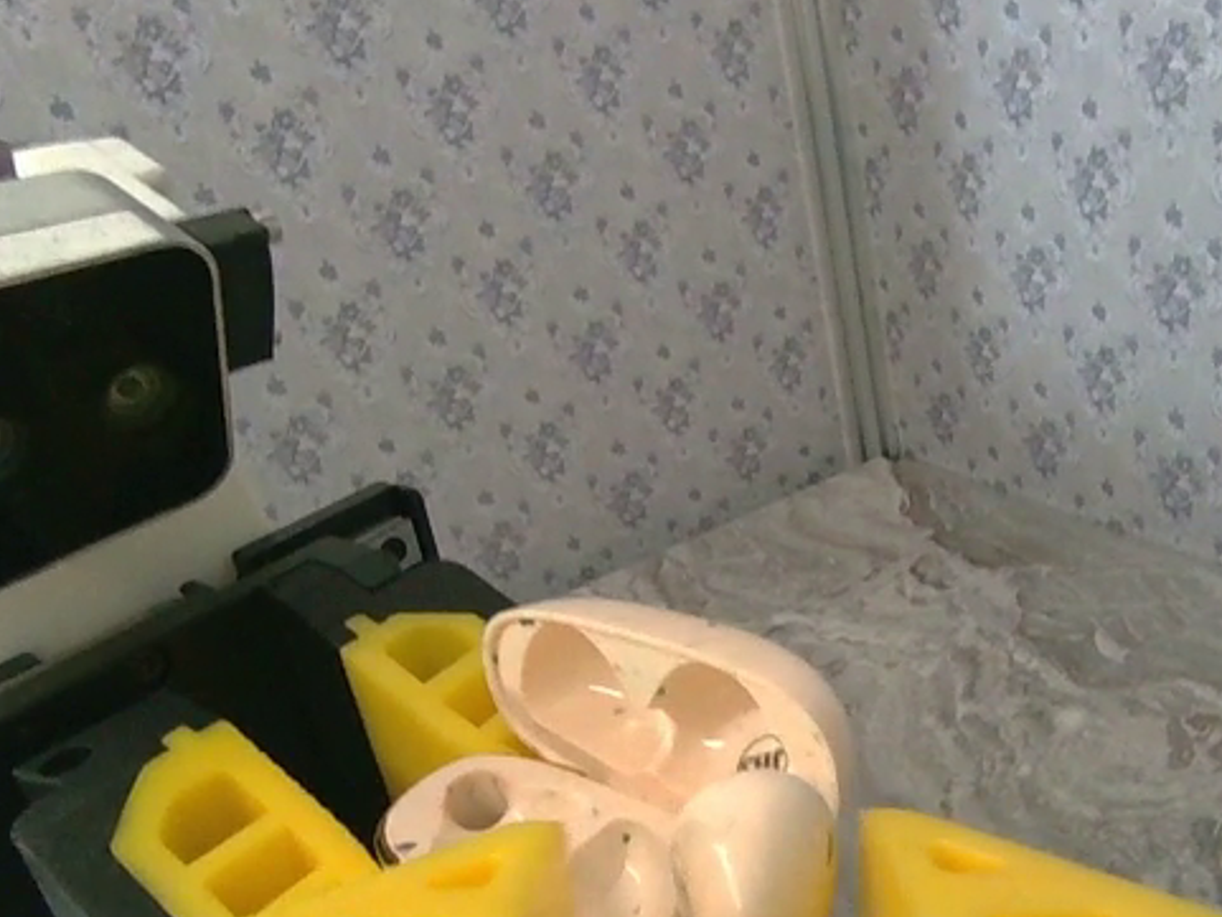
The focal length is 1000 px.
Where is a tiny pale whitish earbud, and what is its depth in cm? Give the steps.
Position in the image: (755, 842)
Endpoints: (682, 882), (835, 874)
Apparent size = √((835 − 682)² + (882 − 874)²) = 153 px
Actual size ≈ 1.4 cm
Distance = focal length × actual size ÷ apparent size = 1000 × 1.4 ÷ 153 = 9.2 cm
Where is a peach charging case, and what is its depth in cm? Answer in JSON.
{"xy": [669, 722], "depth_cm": 11.5}
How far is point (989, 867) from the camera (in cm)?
7.9
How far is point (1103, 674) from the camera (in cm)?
54.2
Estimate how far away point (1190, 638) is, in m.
0.555
